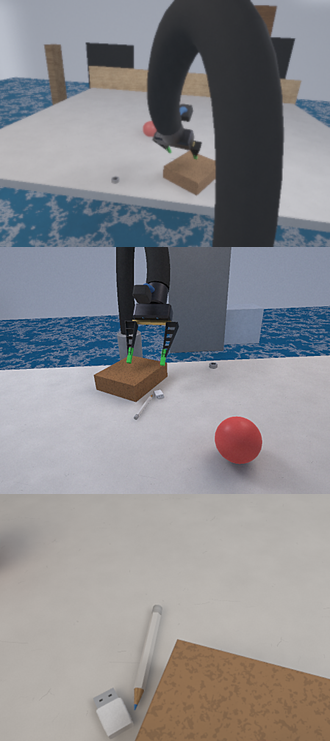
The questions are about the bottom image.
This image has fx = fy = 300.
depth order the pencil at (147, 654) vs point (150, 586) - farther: Point (150, 586).
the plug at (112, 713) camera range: 19cm.
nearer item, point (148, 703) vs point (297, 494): Point (148, 703).
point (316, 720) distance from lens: 14cm.
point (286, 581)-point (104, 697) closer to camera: Point (104, 697).
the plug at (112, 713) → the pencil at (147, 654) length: 5cm.
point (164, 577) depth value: 27cm.
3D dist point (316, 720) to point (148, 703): 10cm.
